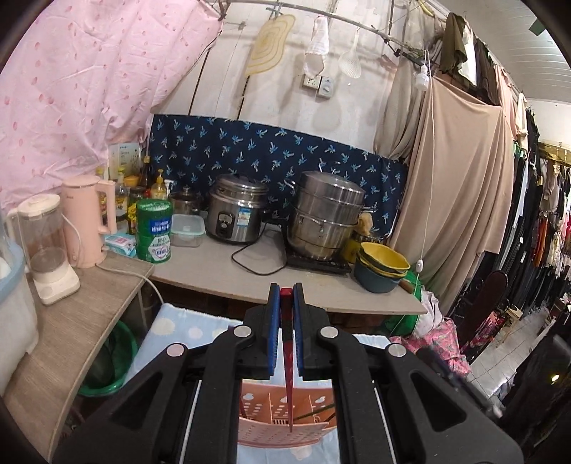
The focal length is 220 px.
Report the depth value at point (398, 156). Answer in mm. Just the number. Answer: 1103
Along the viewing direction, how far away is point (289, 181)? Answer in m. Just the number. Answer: 1.108
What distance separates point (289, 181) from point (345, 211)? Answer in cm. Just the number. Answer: 41.2
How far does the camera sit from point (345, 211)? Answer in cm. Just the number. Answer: 79.7
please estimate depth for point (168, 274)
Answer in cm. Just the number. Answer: 60.1
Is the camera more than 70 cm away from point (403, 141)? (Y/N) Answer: Y.
